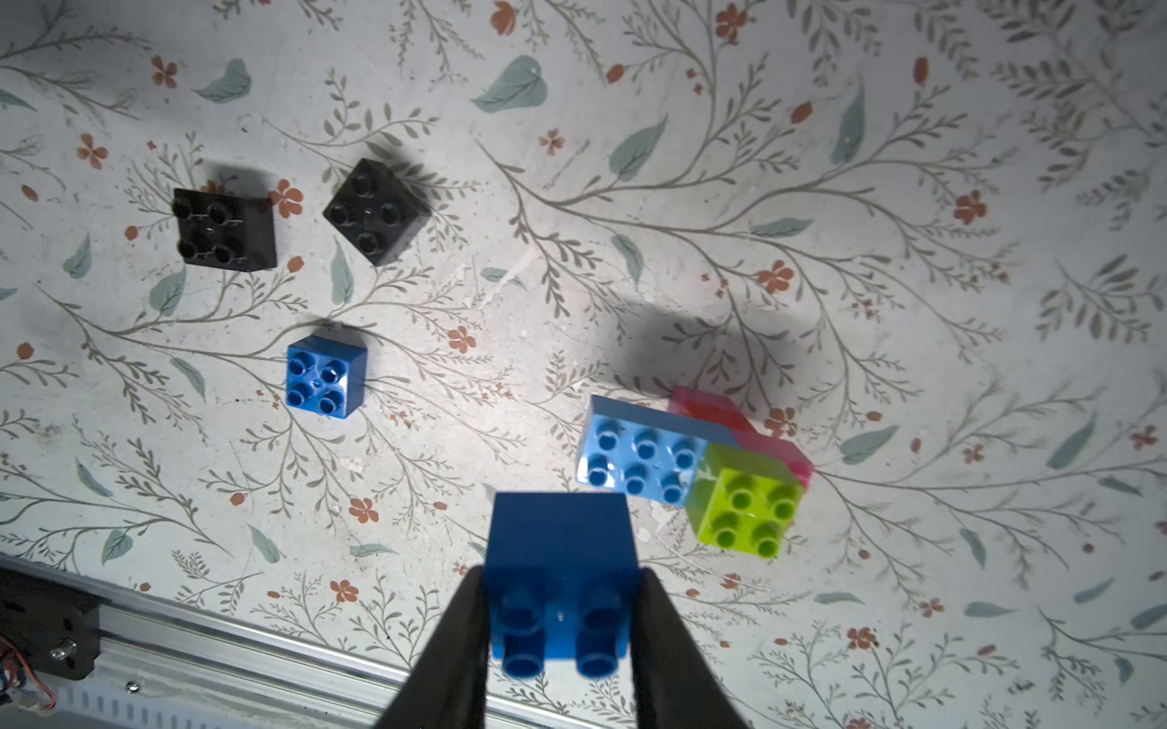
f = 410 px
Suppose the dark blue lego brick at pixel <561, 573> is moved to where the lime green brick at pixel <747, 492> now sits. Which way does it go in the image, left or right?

right

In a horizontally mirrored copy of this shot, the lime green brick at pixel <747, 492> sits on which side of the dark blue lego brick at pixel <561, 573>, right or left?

left

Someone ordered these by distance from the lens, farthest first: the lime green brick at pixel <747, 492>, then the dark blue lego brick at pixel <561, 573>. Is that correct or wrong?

correct

